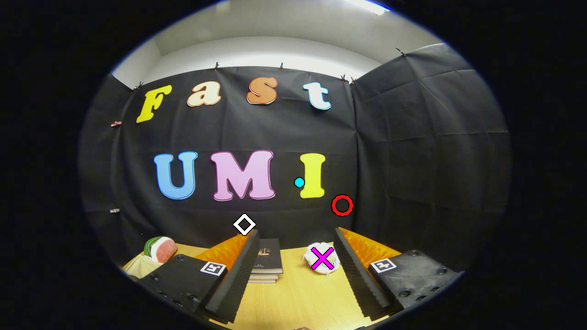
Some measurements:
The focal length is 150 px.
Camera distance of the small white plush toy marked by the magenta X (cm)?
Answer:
About 50.7 centimeters
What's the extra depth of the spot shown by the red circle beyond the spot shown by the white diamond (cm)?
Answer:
About 20.2 centimeters
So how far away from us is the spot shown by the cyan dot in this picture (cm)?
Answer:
About 95.6 centimeters
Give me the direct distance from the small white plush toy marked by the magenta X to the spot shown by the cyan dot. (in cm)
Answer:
About 56.3 centimeters
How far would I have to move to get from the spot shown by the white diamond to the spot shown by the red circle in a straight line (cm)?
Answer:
About 67.7 centimeters
